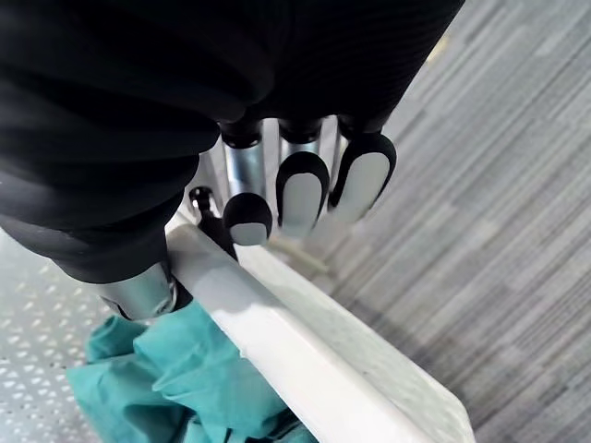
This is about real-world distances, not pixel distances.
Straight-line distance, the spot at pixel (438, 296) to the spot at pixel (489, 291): 4 inches.
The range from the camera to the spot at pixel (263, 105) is 3 inches.
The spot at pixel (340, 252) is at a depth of 35 inches.
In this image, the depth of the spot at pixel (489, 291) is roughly 23 inches.
